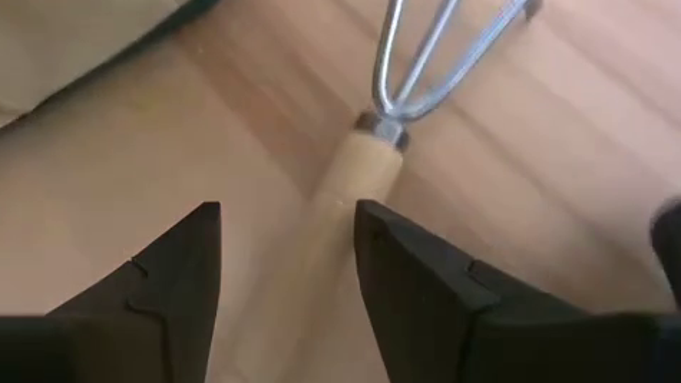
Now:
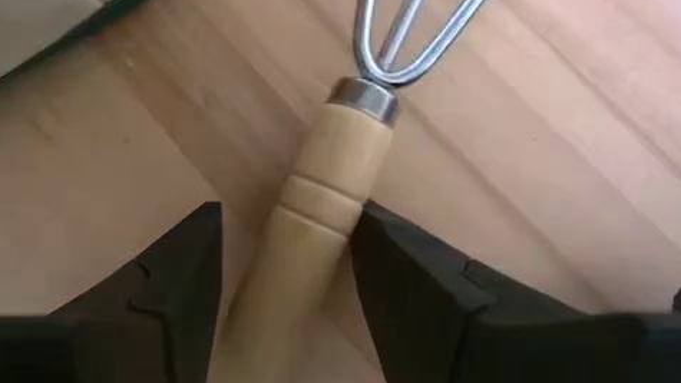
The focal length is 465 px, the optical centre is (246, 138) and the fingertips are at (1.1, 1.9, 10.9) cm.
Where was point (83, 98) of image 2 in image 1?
[170, 85]
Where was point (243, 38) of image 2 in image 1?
[296, 39]
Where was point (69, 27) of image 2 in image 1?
[153, 25]
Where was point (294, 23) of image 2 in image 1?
[340, 31]
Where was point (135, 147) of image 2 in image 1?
[209, 129]
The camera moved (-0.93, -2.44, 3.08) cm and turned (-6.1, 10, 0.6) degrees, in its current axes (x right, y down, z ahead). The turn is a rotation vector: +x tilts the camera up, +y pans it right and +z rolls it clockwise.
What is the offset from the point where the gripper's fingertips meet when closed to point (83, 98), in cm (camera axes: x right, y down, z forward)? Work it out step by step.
Same point in image 1: (170, 85)
Lens distortion: small
Without the rotation = (170, 85) rotated by (6.1, -10, -0.6) degrees = (80, 32)
Shift in y = 32 - 98 = -66 px
Pixels from centre = 32 - 138 = -106 px
Depth = (focal length * move down - pixels from centre * move ahead) / shift = (465 * (-2.44) - (-106) * 3.08) / (-66) = (-1134.6 - (-326.48)) / (-66) = -808.12 / (-66) = 12.2 cm
Right of the camera = (x - centre x) * depth / focal length = (83 - 246) * 12.2 / 465 = -4.3 cm
Down from the camera = (y - centre y) * depth / focal length = (98 - 138) * 12.2 / 465 = -1.0 cm
From the fingertips = (right, down, depth) - fingertips = (-4.3, -1.0, 12.2) - (1.1, 1.9, 10.9) = (-5.4, -2.9, 1.3) cm
Is that point where the fingertips would close? no
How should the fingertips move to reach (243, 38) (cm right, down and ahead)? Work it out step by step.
Same point in image 1: (296, 39)
Lens distortion: small
Without the rotation = (296, 39) rotated by (6.1, -10, -0.6) degrees = (213, -14)
Shift in y = -14 - 38 = -52 px
Pixels from centre = -14 - 138 = -152 px
Depth = (focal length * move down - pixels from centre * move ahead) / shift = (465 * (-2.44) - (-152) * 3.08) / (-52) = (-1134.6 - (-468.16)) / (-52) = -666.44 / (-52) = 12.8 cm
Right of the camera = (x - centre x) * depth / focal length = (243 - 246) * 12.8 / 465 = -0.1 cm
Down from the camera = (y - centre y) * depth / focal length = (38 - 138) * 12.8 / 465 = -2.8 cm
From the fingertips = (right, down, depth) - fingertips = (-0.1, -2.8, 12.8) - (1.1, 1.9, 10.9) = (-1.2, -4.7, 1.9) cm
Is that point where the fingertips would close? no
